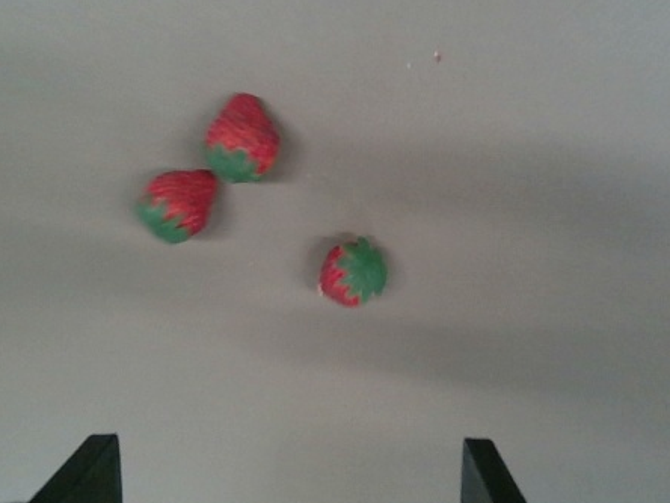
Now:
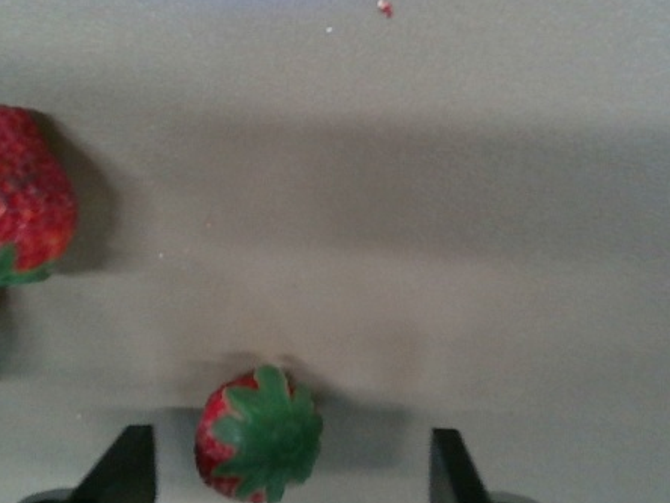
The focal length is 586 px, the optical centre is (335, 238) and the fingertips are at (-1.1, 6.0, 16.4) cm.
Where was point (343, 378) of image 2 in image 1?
[397, 251]
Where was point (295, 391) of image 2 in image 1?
[375, 250]
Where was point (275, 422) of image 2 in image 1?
[367, 262]
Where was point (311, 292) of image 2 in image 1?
[386, 201]
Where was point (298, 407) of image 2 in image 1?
[377, 257]
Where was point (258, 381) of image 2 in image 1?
[358, 243]
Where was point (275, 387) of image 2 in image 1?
[366, 247]
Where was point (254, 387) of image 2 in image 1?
[355, 245]
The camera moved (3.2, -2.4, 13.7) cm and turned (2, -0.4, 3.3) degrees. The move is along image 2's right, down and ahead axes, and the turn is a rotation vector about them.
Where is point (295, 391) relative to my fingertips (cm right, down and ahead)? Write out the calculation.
In image 1: (375, 250)
Lens distortion: small
Without the rotation = (375, 250) rotated by (-2, 0.4, -3.3) degrees = (380, 268)
Shift in y = 268 − 391 = -123 px
Pixels from centre = 268 − 238 = 30 px
Depth = (focal length × move down − pixels from centre × move ahead) / shift = (586 × (-2.4) − 30 × 13.7) / (-123) = (-1406.4 − 411) / (-123) = -1817.4 / (-123) = 14.8 cm
Right of the camera = (x − centre x) × depth / focal length = (295 − 335) × 14.8 / 586 = -1.0 cm
Down from the camera = (y − centre y) × depth / focal length = (391 − 238) × 14.8 / 586 = 3.9 cm
From the fingertips = (right, down, depth) − fingertips = (-1.0, 3.9, 14.8) − (-1.1, 6.0, 16.4) = (0.1, -2.1, -1.6) cm
Would closing now pinch that exact spot? no
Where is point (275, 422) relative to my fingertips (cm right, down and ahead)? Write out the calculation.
In image 1: (367, 262)
Lens distortion: small
Without the rotation = (367, 262) rotated by (-2, 0.4, -3.3) degrees = (373, 281)
Shift in y = 281 − 422 = -141 px
Pixels from centre = 281 − 238 = 43 px
Depth = (focal length × move down − pixels from centre × move ahead) / shift = (586 × (-2.4) − 43 × 13.7) / (-141) = (-1406.4 − 589.1) / (-141) = -1995.5 / (-141) = 14.2 cm
Right of the camera = (x − centre x) × depth / focal length = (275 − 335) × 14.2 / 586 = -1.5 cm
Down from the camera = (y − centre y) × depth / focal length = (422 − 238) × 14.2 / 586 = 4.5 cm
From the fingertips = (right, down, depth) − fingertips = (-1.5, 4.5, 14.2) − (-1.1, 6.0, 16.4) = (-0.4, -1.5, -2.2) cm
Would closing now pinch that exact spot? maybe
